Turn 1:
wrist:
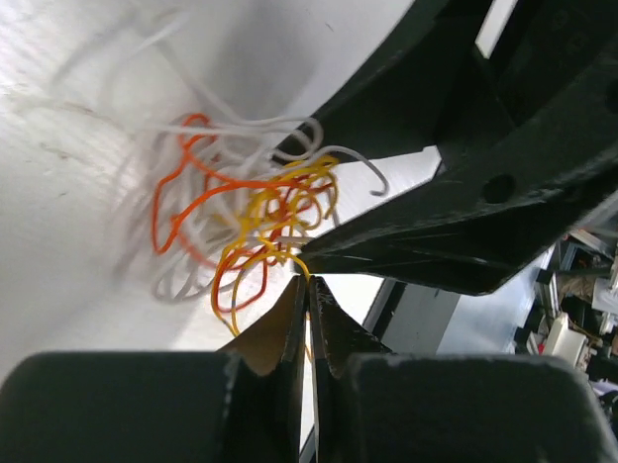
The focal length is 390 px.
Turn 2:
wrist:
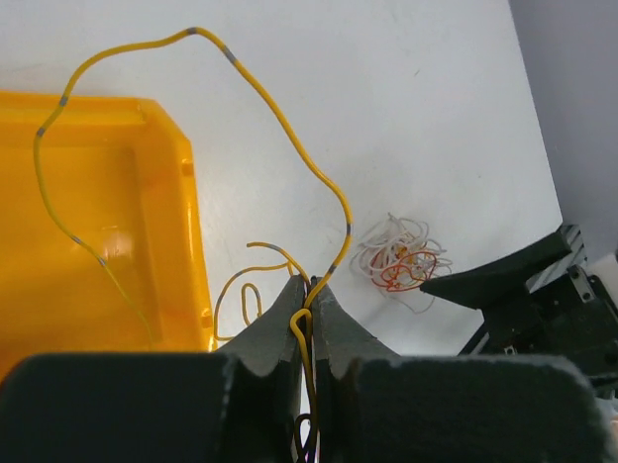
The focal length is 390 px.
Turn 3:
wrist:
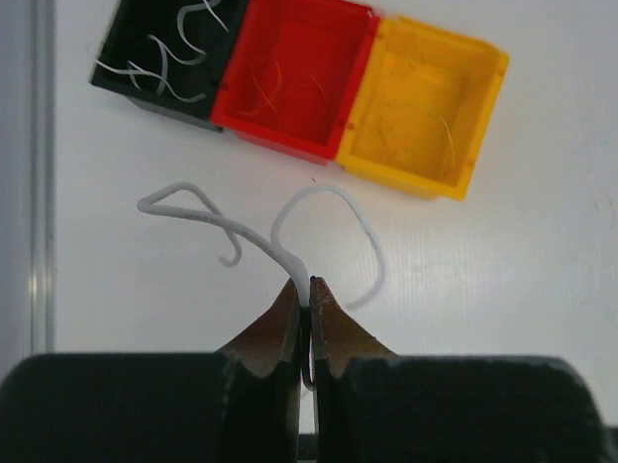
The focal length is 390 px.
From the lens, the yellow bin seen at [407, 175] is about 342 mm away.
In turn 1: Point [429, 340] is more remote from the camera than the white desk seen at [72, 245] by 268 mm.
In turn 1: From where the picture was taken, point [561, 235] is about 115 mm away.
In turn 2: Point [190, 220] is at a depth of 223 mm.
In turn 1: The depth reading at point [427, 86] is 153 mm.
